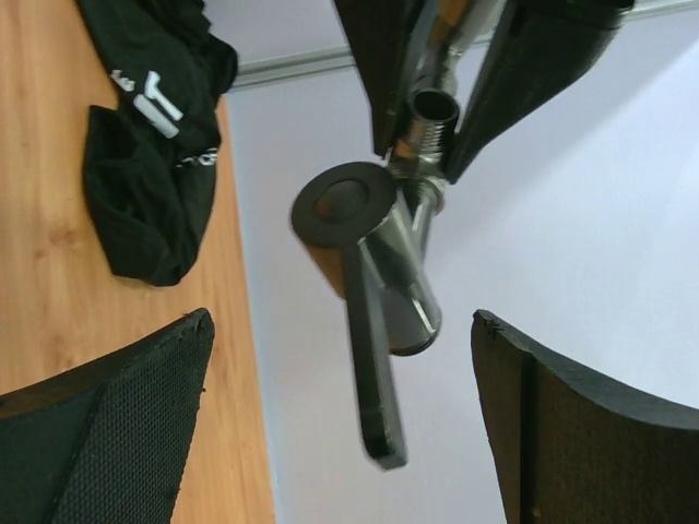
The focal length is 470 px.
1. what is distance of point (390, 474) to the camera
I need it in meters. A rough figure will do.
0.72 m.
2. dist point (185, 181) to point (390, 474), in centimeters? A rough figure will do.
53 cm.
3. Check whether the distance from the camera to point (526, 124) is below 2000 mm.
Yes.
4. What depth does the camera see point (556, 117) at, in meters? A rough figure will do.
0.76 m.
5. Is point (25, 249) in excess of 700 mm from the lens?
No.
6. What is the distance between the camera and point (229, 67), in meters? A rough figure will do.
0.62 m.
